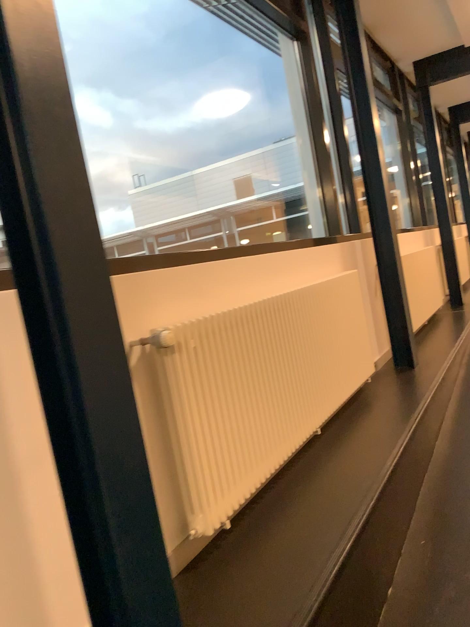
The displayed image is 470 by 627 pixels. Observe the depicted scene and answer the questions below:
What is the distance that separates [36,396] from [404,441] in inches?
78.4

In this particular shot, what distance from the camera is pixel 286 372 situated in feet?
8.25

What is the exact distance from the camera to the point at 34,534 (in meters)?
1.37

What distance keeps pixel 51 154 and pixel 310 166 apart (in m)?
3.02

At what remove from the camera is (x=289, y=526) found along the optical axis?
195 cm

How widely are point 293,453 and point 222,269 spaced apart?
1.02 metres

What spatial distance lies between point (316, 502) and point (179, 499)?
606 millimetres

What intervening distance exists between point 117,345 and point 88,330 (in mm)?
90

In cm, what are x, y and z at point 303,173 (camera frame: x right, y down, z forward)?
(53, -102, 398)

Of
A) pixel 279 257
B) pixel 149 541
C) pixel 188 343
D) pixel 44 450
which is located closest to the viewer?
pixel 149 541

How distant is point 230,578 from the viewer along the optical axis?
5.53 ft

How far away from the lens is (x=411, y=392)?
136 inches

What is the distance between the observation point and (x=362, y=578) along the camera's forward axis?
6.12 feet

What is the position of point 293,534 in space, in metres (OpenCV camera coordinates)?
(0.22, 0.83, 1.89)

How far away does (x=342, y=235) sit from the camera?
3.97 meters

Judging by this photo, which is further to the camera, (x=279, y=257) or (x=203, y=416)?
(x=279, y=257)

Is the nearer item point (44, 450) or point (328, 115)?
point (44, 450)

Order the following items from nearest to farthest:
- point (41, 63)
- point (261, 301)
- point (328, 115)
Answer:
point (41, 63) < point (261, 301) < point (328, 115)

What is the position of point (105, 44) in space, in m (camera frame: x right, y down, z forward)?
(-1.04, -2.13, 4.21)

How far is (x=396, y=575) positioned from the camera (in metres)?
2.14

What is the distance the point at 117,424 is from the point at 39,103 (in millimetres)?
762

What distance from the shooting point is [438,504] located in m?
2.56

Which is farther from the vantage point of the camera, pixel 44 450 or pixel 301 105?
pixel 301 105
